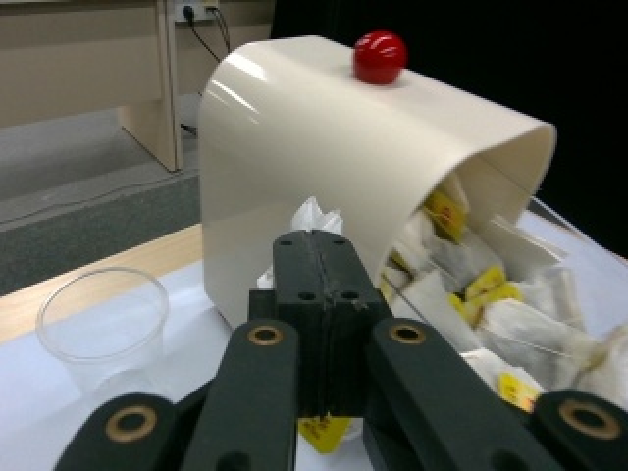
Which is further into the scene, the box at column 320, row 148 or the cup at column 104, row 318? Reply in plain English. The cup is deeper.
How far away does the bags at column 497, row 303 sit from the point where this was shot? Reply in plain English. The bags at column 497, row 303 sits about 230 mm away.
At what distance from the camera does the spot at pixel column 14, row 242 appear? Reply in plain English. I'd say 1351 mm.
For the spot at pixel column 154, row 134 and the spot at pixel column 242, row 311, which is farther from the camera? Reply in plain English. I'd go with the spot at pixel column 154, row 134.
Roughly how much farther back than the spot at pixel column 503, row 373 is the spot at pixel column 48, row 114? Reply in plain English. Approximately 1149 mm.
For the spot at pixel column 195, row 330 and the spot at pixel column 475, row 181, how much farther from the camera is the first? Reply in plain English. That's about 82 mm.
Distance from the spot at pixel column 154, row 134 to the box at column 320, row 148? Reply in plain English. ~1788 mm
